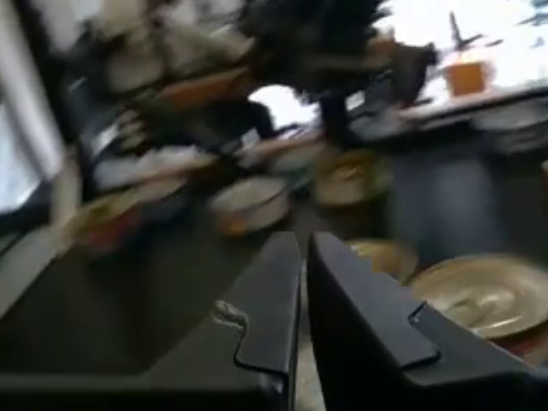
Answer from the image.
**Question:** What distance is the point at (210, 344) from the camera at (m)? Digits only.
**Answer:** 0.065

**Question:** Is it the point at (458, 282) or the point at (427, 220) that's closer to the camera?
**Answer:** point at (458, 282)

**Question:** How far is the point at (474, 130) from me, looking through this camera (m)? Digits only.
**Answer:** 0.726

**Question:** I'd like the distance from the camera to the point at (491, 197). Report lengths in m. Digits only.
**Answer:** 0.547

